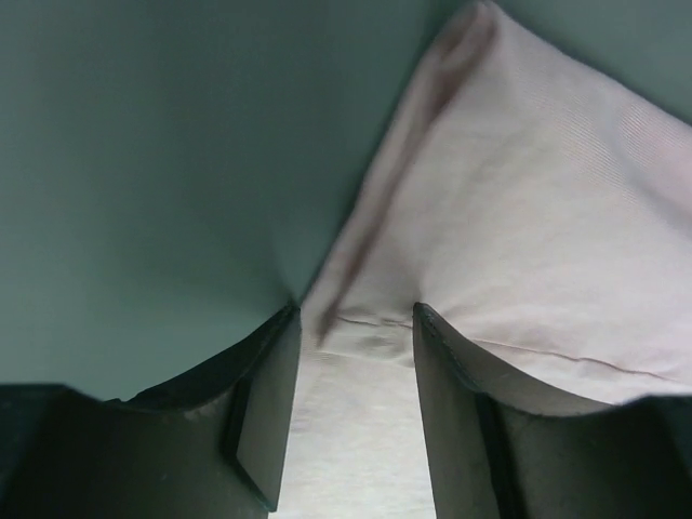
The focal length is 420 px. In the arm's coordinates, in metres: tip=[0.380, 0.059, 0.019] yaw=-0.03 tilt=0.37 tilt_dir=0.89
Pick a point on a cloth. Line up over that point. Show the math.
Cloth: at (522, 205)
Where the gripper would land: (352, 308)
Offset right in the picture ≈ 0.058 m
Offset up in the picture ≈ 0.036 m
Picture right, in the arm's axes = (cos(yaw), sin(yaw)) = (cos(-0.03), sin(-0.03)) = (1.000, -0.030)
Picture up, in the arm's axes = (-sin(yaw), cos(yaw)) = (0.030, 1.000)
Move = offset right · picture right + offset up · picture up = 0.058 · (1.000, -0.030) + 0.036 · (0.030, 1.000) = (0.059, 0.034) m
Target = tip + move = (0.380, 0.059) + (0.059, 0.034) = (0.439, 0.093) m
Length of the move = √(0.059² + 0.034²) = 0.068 m
Lined up before the move (within 0.02 m)? 0.068 ≥ 0.02, so no
